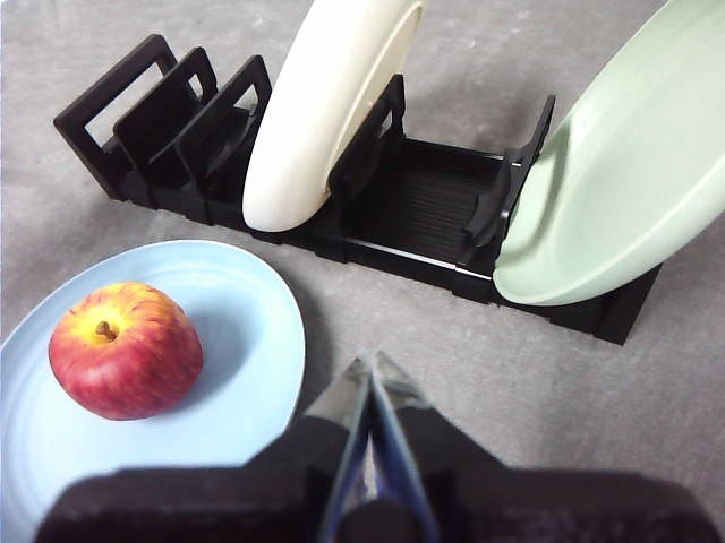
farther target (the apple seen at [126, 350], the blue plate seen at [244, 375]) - The blue plate.
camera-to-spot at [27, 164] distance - 46.8 cm.
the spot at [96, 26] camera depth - 61.4 cm.
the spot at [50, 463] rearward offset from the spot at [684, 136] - 4.4 cm.
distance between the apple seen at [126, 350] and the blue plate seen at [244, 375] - 7.2 cm.
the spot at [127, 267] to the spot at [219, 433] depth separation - 6.5 cm.
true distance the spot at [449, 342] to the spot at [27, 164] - 41.9 cm.
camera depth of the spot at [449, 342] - 30.5 cm.
